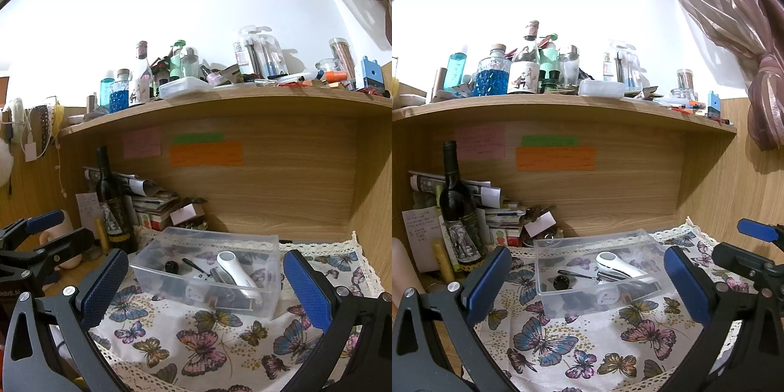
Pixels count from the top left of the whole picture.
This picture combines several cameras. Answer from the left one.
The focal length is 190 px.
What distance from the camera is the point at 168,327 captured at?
245 millimetres

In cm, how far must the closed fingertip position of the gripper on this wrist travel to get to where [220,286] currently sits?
15.3

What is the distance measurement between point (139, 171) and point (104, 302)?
548mm

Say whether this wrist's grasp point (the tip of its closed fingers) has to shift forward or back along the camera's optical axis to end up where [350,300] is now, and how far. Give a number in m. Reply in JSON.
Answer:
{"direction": "back", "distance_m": 0.078}

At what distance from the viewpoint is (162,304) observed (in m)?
0.30

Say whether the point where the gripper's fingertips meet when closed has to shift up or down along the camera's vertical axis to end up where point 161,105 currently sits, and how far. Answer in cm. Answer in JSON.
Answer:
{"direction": "up", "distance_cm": 18.5}

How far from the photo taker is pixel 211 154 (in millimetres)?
489

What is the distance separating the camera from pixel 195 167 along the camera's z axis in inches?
20.40

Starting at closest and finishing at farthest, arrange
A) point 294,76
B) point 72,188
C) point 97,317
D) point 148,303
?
point 97,317
point 294,76
point 148,303
point 72,188

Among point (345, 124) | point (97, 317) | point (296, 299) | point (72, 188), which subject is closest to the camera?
point (97, 317)

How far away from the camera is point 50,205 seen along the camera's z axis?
397 mm

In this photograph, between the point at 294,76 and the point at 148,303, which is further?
the point at 148,303

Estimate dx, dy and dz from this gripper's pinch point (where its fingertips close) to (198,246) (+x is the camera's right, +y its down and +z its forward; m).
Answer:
(-0.001, 0.092, 0.340)

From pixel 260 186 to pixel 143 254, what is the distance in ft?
1.08

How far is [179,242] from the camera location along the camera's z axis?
0.47 m

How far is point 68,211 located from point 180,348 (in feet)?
1.52

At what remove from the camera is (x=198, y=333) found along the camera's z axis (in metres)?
0.23

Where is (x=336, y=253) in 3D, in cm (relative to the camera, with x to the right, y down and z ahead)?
(33.7, 13.8, 33.8)

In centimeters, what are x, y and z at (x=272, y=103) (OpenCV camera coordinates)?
(12.4, -15.4, 26.1)

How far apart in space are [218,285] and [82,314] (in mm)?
223

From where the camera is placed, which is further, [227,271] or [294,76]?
[227,271]

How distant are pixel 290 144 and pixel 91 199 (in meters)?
0.56

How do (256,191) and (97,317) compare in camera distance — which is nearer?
(97,317)

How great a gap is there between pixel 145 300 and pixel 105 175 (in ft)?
0.99

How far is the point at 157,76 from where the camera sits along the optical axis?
39.5 centimetres

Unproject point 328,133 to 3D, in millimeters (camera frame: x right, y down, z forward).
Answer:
(324, -157, 356)

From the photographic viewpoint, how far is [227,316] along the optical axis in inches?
10.20
